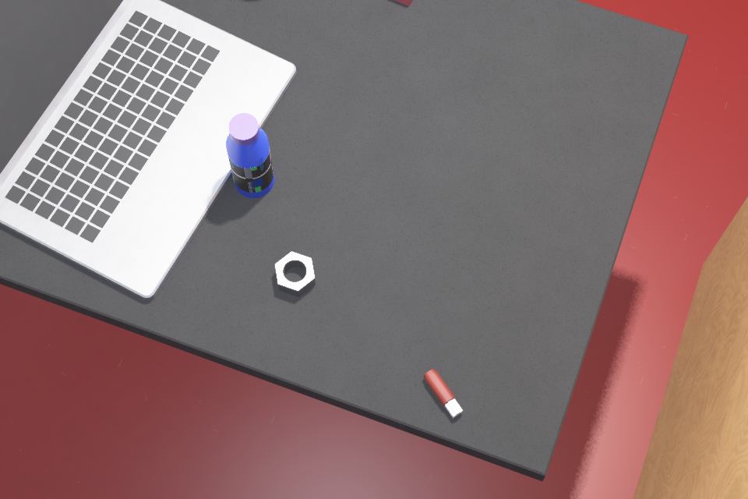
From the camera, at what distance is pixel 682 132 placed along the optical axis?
2.102 m

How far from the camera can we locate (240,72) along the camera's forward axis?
4.718 ft

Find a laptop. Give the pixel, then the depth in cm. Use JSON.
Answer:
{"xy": [121, 129], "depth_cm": 141.1}

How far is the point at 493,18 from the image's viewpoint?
1478 mm

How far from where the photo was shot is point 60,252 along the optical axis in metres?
1.359

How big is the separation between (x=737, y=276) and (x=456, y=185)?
43.9cm

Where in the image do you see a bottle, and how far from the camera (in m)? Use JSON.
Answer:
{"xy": [249, 157], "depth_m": 1.307}

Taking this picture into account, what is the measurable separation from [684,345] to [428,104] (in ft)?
2.236

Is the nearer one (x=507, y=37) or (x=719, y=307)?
(x=507, y=37)

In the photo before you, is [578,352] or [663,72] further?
[663,72]

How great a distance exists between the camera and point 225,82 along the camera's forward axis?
4.703 ft

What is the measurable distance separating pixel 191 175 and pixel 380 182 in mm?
204

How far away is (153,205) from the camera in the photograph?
1.379 metres

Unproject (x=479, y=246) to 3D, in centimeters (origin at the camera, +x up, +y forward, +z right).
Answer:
(0.3, 137.4, 11.2)

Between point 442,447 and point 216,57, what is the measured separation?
0.742m

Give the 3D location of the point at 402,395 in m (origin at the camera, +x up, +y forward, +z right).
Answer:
(-0.149, 1.314, 0.029)

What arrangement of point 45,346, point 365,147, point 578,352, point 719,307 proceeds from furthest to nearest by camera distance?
point 45,346, point 719,307, point 365,147, point 578,352

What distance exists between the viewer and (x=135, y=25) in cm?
146.0

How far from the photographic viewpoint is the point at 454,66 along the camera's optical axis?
1455 mm
